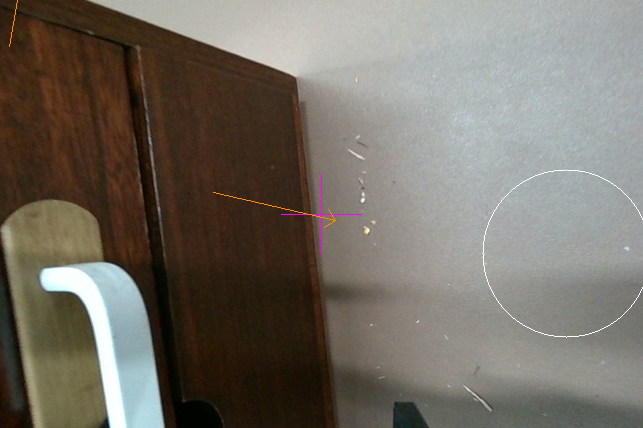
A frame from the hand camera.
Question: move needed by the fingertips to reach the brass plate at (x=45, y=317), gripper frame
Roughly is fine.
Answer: 7 cm to the left, 5 cm up and 3 cm back, relative to the hand.

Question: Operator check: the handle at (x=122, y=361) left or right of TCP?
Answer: Left, as far as I can tell.

